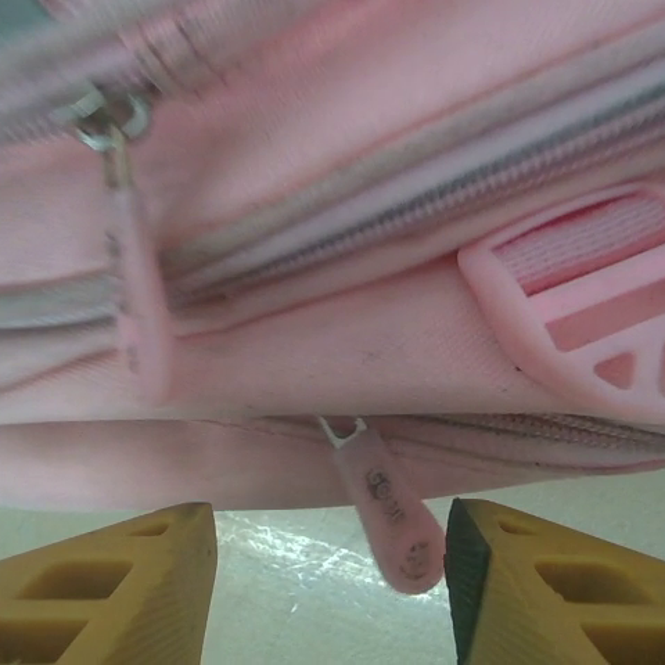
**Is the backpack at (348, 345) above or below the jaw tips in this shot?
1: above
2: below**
1

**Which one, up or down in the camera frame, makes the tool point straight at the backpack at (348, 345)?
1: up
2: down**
1

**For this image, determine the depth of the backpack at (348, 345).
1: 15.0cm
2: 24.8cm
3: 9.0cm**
3

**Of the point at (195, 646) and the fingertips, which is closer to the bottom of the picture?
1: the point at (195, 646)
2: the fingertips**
1

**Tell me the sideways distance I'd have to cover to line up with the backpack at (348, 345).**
right: 0.1cm

